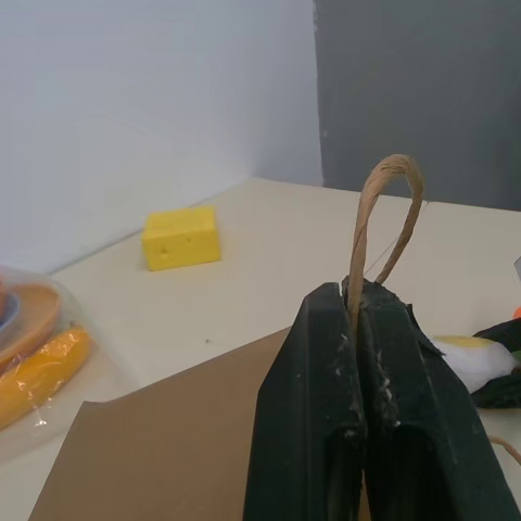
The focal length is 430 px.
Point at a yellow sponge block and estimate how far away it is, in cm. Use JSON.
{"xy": [180, 238], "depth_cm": 61.0}
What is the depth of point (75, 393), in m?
0.383
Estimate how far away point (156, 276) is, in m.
0.594
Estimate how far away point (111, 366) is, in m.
0.419
